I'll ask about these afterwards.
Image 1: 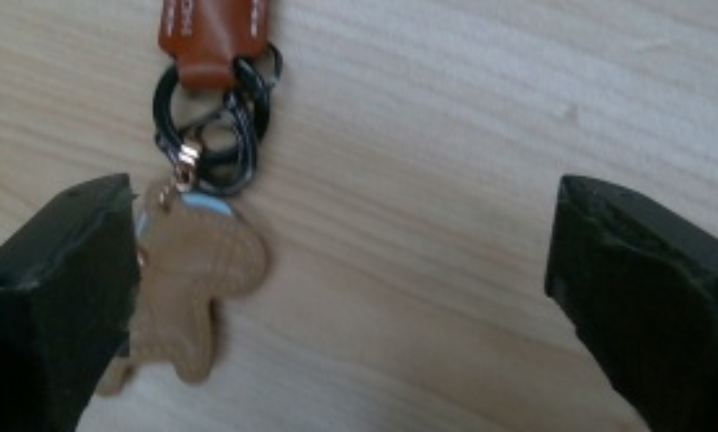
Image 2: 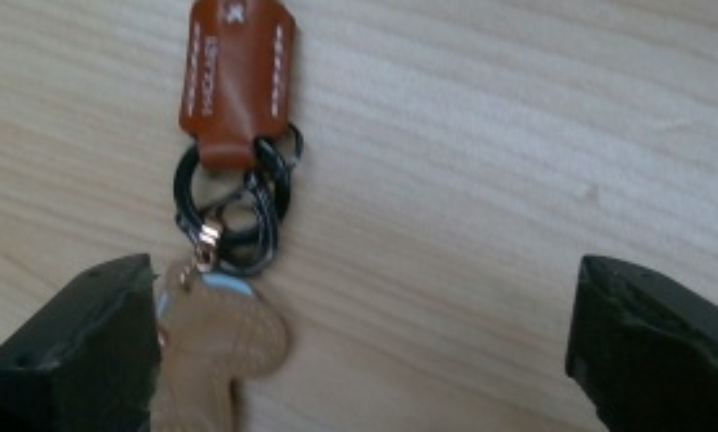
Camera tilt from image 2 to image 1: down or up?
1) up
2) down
2
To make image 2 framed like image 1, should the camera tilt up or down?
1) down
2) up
1
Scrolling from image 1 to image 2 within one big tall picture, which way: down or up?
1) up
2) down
1
